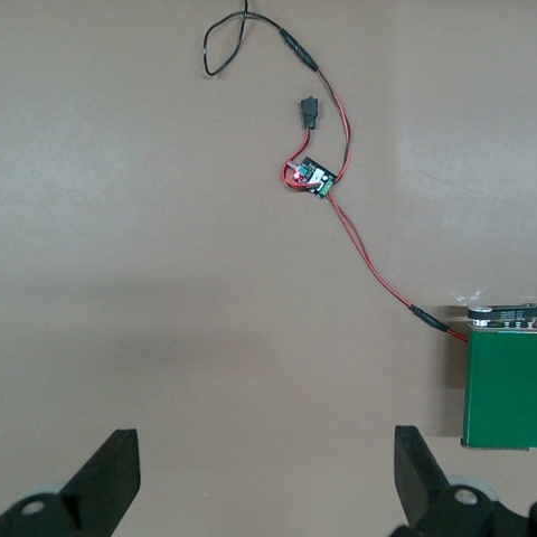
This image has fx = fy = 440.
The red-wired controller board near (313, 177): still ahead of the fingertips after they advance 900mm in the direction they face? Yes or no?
no
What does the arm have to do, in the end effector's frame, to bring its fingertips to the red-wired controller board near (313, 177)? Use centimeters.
3.2cm right, then 15.1cm up, then 41.6cm forward
